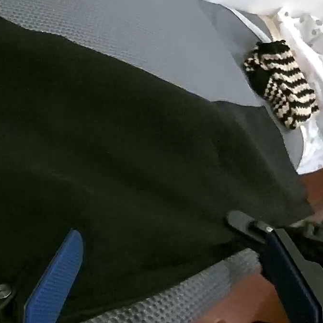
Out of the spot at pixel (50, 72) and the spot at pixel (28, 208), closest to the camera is the spot at pixel (28, 208).
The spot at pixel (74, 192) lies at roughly 18 cm from the camera.
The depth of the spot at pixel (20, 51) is 18 cm.
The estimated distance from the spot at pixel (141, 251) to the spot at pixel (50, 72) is 14 cm.
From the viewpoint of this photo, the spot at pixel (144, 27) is 37 cm away.
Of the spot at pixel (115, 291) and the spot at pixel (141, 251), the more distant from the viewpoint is the spot at pixel (141, 251).
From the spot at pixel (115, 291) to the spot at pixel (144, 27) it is 33 cm.
